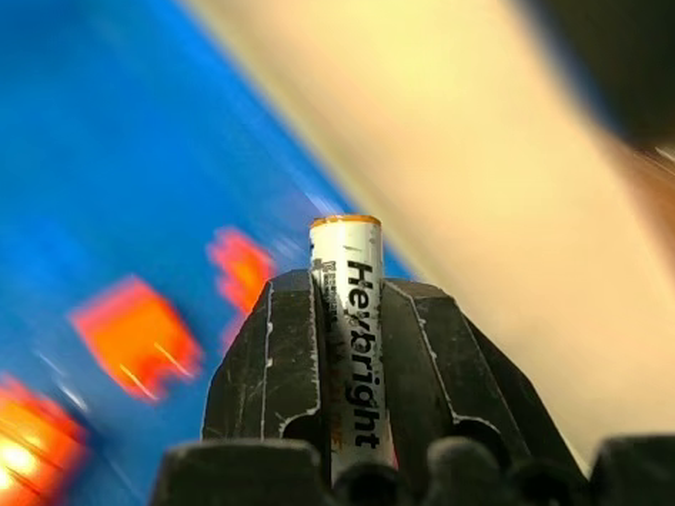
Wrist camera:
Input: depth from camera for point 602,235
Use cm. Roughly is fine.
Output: 27 centimetres
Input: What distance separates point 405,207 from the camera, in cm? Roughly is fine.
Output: 25 centimetres
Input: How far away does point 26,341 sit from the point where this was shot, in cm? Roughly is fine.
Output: 20 centimetres
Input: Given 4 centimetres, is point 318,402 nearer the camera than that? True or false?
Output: false
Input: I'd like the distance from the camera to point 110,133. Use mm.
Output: 241 millimetres
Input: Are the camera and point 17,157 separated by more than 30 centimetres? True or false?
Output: false
